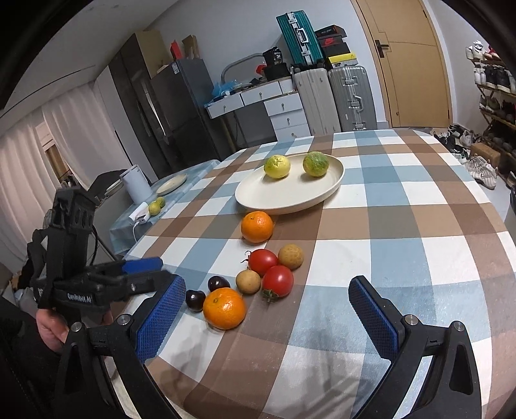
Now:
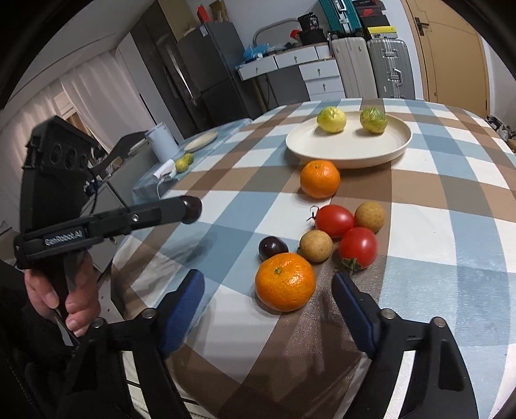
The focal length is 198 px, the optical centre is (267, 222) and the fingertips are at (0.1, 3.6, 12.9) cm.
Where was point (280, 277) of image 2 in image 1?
[216, 304]
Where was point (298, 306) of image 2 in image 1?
[234, 325]
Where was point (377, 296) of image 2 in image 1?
[294, 317]
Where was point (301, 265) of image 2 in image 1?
[231, 296]
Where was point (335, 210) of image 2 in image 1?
[262, 254]
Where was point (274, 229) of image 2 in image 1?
[222, 270]
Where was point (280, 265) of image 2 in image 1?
[217, 296]
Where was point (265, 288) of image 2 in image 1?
[208, 312]
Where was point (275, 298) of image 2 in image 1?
[215, 319]
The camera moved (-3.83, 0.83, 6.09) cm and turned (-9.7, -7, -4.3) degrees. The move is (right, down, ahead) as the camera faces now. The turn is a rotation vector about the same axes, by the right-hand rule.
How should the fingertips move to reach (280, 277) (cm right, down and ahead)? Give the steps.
Match in image 1: (216, 304)
Lens distortion: too large to triangulate
Depth by eye ≈ 12.1 cm
Right of the camera ≈ 0.9 cm
Down from the camera ≈ 3.5 cm
From the fingertips = (right, down, depth) - fingertips = (0.9, 3.5, 12.1) - (0.1, 3.6, 12.9) = (0.8, -0.1, -0.8) cm
If I closed now, would that point be between the fingertips? yes
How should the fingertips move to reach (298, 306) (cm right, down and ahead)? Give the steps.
Match in image 1: (234, 325)
Lens distortion: too large to triangulate
Depth by eye ≈ 12.4 cm
Right of the camera ≈ 2.1 cm
Down from the camera ≈ 5.6 cm
From the fingertips = (right, down, depth) - fingertips = (2.1, 5.6, 12.4) - (0.1, 3.6, 12.9) = (2.0, 2.0, -0.5) cm
If I closed now, would that point be between the fingertips? maybe
